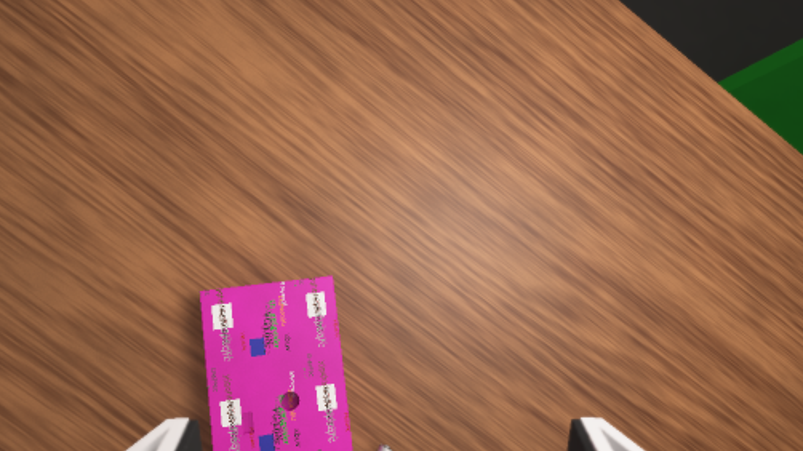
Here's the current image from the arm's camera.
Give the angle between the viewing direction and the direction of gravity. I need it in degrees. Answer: 16
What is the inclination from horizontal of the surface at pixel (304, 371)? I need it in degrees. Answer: 0
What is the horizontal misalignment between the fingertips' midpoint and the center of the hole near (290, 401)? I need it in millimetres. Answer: 27
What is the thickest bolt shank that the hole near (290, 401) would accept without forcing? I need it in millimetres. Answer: 11
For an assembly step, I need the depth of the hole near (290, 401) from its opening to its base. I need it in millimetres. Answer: 10
